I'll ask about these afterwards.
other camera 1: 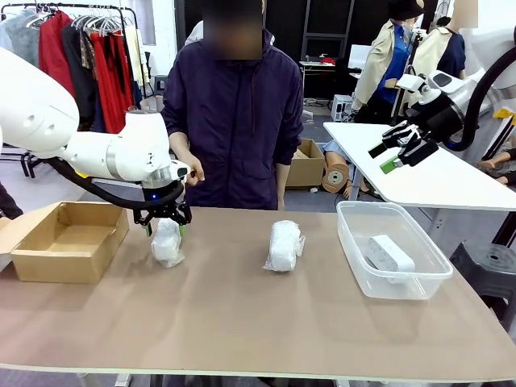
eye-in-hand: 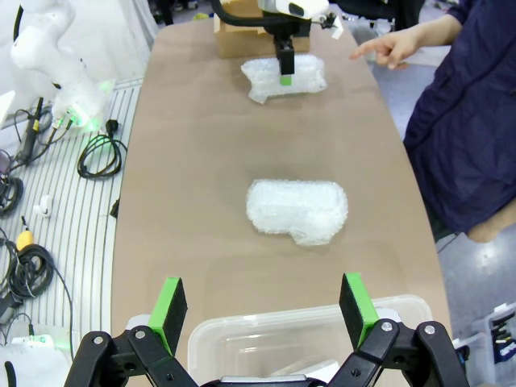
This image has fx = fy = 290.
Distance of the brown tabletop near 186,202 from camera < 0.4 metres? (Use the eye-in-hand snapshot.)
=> No
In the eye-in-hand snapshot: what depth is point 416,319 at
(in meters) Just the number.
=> 0.347
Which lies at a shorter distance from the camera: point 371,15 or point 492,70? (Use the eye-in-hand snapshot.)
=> point 492,70
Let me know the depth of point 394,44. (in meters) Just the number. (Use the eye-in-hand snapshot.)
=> 0.524
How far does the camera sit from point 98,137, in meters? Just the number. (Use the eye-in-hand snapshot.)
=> 0.782
